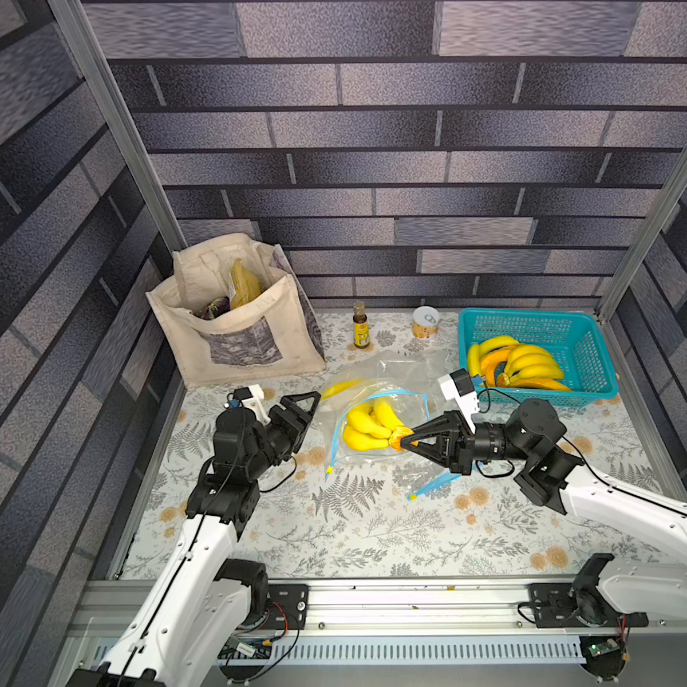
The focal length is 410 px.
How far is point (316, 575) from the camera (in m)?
0.795
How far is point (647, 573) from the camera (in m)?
0.577
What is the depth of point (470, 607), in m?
0.778
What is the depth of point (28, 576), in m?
0.646
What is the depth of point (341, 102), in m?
0.840
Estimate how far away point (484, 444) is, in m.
0.625
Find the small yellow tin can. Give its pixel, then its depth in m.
(425, 318), 1.137 m
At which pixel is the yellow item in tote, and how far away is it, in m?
(248, 285), 0.969 m
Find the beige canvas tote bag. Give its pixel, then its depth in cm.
(232, 309), 85.1 cm
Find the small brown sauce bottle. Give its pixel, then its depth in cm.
(361, 320), 107.5 cm
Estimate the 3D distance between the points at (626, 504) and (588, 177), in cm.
75.8
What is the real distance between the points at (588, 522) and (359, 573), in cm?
47.5
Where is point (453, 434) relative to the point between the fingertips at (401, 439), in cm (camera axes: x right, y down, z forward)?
7.6, -1.3, -2.6
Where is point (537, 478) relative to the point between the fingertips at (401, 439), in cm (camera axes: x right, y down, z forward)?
19.7, 4.8, -3.9
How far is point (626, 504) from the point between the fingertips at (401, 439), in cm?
30.7
